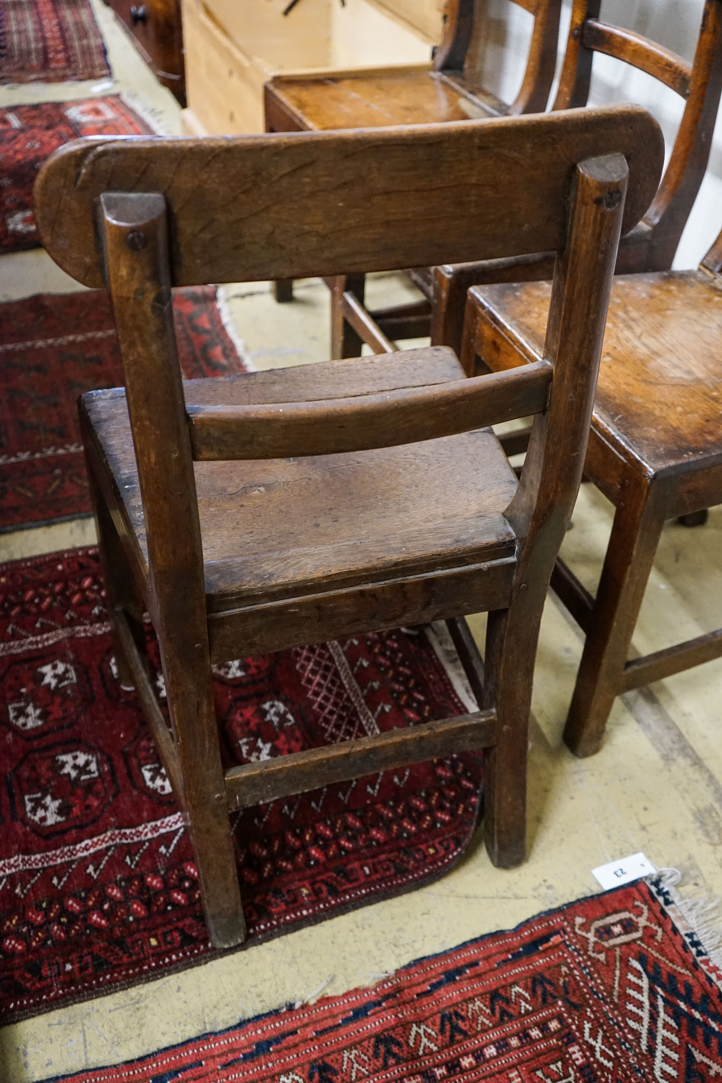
**How far does the oak chair seat at x=325, y=492 sit from the chair middle rail at x=368, y=416? In meters, please. Leave out the unit.**
0.25

**What is the longest measurement of the chair middle rail at x=368, y=416? In meters, please. Leave out the unit.**
0.28

**What's the span of the auction lot tag at x=624, y=871 along its longest direction? In meters, please. Leave out the unit.**
0.06

**Checking: how far is the auction lot tag at x=624, y=871 from my camera right now? In meters, please. Leave out the unit.**
1.53

